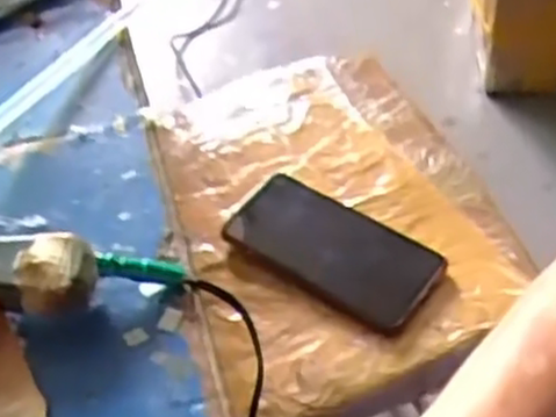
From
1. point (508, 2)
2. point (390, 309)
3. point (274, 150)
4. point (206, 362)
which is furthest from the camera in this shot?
point (508, 2)

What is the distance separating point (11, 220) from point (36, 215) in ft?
0.041

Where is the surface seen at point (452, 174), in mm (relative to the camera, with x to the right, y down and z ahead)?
(146, -28, 727)

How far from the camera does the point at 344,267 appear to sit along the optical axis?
675mm

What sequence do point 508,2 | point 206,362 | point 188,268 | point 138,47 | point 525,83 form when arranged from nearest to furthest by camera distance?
1. point 206,362
2. point 188,268
3. point 508,2
4. point 525,83
5. point 138,47

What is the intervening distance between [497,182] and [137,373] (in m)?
1.136

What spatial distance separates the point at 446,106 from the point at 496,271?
0.911 metres

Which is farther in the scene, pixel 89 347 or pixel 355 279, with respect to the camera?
pixel 355 279

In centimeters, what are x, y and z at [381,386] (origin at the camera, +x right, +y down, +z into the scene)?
(7.3, 12.5, 60.7)

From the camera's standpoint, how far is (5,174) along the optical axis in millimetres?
468

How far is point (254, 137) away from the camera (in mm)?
781

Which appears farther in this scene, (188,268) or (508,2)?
(508,2)

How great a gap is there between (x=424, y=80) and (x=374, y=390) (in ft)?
3.278

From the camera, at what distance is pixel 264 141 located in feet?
2.561

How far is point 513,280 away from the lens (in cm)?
65.6

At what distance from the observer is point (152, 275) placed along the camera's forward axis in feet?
1.327

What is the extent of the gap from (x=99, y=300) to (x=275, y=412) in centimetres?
24.0

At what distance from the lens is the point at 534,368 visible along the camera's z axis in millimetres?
325

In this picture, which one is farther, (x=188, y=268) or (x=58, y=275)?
(x=188, y=268)

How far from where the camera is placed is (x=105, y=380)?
1.251 feet

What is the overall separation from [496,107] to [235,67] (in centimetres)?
47.5

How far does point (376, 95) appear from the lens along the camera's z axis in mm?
807

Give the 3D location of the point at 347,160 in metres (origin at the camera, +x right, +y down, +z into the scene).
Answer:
(0.060, -0.041, 0.750)
